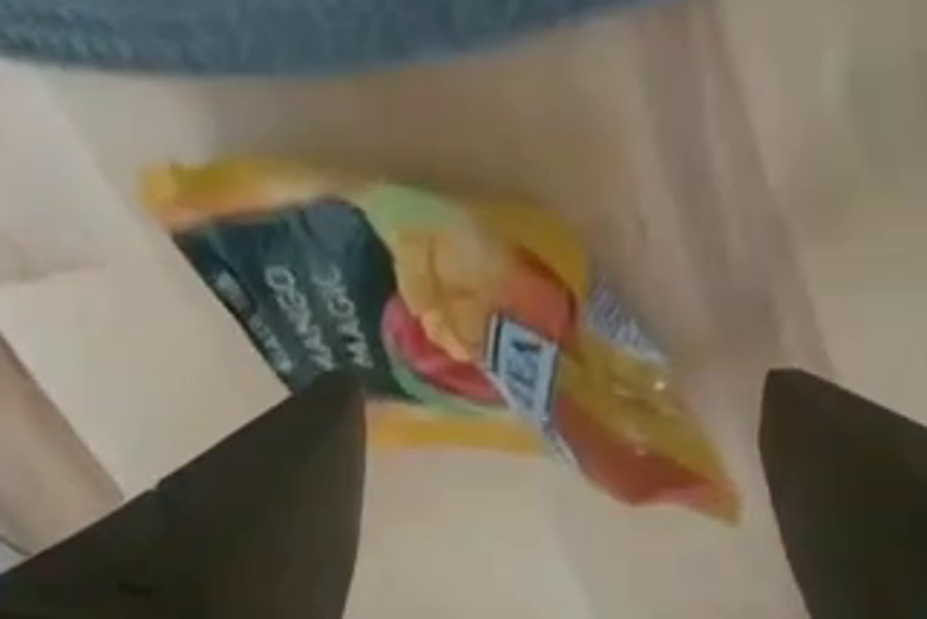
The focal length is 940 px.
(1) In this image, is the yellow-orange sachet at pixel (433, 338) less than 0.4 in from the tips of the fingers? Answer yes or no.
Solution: No.
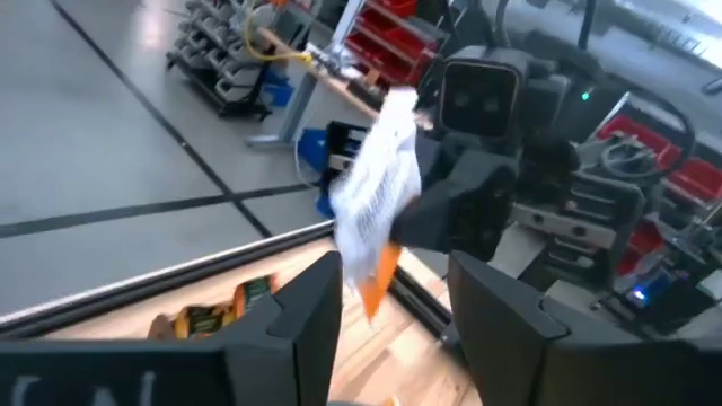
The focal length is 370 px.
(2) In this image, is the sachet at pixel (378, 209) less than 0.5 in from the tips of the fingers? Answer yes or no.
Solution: No.
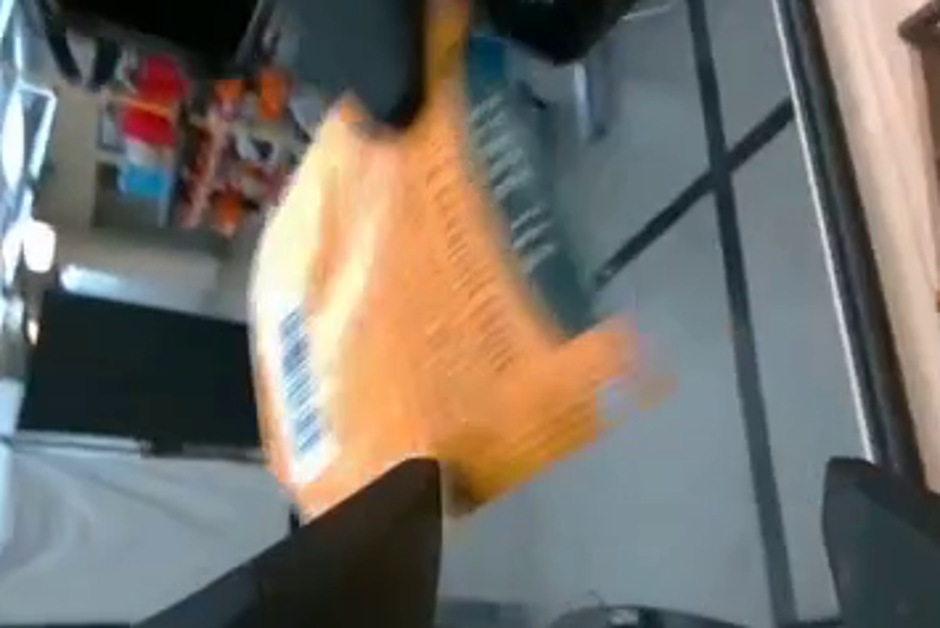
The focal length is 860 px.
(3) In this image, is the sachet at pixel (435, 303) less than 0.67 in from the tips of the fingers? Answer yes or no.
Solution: No.
